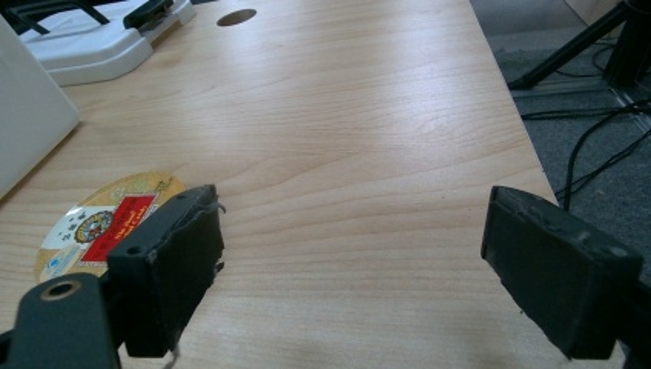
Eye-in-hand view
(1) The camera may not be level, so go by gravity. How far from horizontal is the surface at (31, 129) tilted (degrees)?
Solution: 89°.
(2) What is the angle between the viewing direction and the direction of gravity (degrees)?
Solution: 45°.
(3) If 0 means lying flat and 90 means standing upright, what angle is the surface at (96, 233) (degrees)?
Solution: 1°.
